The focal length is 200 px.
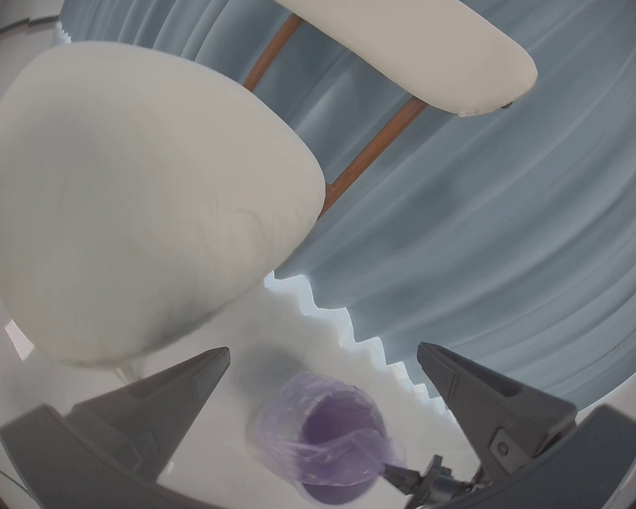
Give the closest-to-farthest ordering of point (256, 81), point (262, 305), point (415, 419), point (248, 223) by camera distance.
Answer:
point (248, 223) < point (256, 81) < point (262, 305) < point (415, 419)

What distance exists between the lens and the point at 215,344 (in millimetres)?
454

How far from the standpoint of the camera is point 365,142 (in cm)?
45.4

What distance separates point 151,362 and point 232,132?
47.9 centimetres

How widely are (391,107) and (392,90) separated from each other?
0.04m

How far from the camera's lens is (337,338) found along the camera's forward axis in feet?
2.35

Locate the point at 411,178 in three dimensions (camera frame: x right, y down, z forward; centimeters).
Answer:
(21.4, -17.2, 42.1)

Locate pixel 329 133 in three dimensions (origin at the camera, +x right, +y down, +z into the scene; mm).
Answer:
(26, -284, 434)

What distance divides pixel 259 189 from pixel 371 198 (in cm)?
32.2

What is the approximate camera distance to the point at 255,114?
0.818 feet

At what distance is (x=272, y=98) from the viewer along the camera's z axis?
0.43 m

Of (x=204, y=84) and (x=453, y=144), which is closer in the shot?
(x=204, y=84)

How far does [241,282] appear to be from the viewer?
0.407 feet

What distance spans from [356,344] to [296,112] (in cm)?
80.5

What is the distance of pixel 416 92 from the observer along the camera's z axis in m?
0.21

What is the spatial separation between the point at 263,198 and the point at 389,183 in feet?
1.07

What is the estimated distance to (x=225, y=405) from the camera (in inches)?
14.98

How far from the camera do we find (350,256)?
0.60m

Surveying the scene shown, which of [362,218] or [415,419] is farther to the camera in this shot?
[415,419]

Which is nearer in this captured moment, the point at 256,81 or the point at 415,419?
the point at 256,81

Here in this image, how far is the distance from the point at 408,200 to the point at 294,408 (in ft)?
1.65

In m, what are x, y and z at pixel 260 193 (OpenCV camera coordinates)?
(-0.049, -0.052, 0.164)

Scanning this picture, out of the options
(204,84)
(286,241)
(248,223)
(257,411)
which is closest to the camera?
(248,223)
